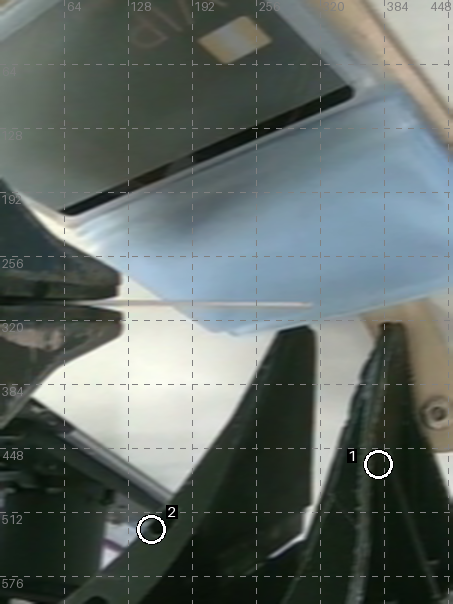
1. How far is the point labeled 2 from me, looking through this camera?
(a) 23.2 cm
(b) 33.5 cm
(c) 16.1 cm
(a)
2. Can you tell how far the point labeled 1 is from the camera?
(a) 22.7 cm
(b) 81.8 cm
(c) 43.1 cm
(a)
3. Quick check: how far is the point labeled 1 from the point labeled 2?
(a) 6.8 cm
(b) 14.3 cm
(a)
